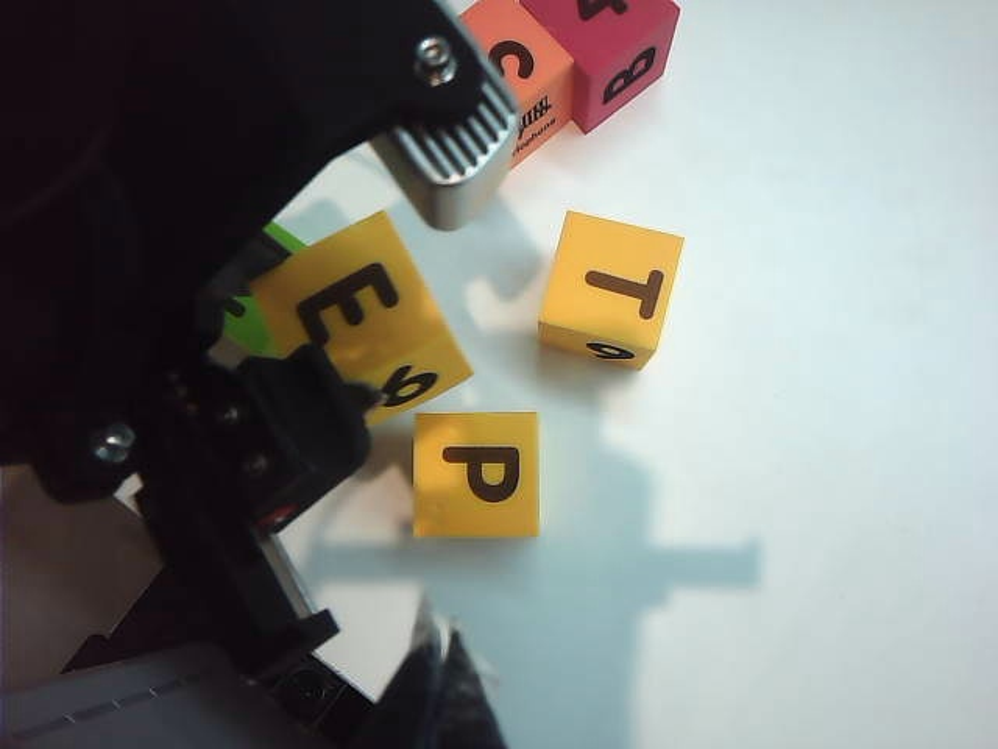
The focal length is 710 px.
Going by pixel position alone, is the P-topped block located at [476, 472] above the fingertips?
yes
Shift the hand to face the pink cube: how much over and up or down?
right by 0.051 m; up by 0.043 m
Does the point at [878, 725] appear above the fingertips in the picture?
no
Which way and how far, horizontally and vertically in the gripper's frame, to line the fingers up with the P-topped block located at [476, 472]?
left by 0.007 m; down by 0.102 m
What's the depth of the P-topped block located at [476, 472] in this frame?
0.285 m
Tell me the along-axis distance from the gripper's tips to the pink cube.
0.280 m
